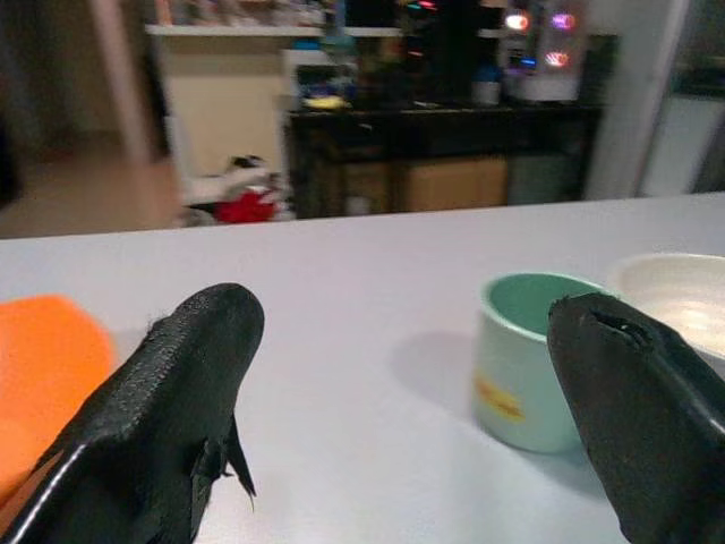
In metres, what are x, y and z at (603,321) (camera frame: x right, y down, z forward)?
(0.041, 0.008, 0.081)

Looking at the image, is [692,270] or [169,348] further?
[692,270]

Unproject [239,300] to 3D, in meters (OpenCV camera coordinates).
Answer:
(-0.026, 0.005, 0.095)

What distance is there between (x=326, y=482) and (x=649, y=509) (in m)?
0.198

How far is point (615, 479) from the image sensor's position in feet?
0.255

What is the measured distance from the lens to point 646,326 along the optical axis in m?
0.074

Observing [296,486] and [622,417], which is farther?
[296,486]

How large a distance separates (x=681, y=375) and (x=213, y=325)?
0.233 feet

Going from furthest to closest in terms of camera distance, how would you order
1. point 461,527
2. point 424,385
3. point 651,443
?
point 424,385
point 461,527
point 651,443

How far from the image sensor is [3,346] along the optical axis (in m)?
0.260

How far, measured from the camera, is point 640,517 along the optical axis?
7.2 cm

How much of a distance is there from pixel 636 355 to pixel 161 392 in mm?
70

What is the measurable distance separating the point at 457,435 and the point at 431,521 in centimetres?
5.7

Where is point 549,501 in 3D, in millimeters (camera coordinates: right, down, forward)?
(92, 114, 232)

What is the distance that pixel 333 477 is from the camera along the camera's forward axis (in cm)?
24.5

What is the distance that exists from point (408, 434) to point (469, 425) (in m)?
0.038

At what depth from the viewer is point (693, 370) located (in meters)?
0.064

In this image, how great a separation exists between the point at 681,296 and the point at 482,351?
164 millimetres

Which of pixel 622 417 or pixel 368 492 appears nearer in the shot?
pixel 622 417

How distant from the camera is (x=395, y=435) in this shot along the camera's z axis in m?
0.269

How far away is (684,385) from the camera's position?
6.3 centimetres

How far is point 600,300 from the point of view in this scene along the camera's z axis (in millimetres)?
86

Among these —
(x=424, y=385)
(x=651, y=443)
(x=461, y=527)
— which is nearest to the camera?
(x=651, y=443)
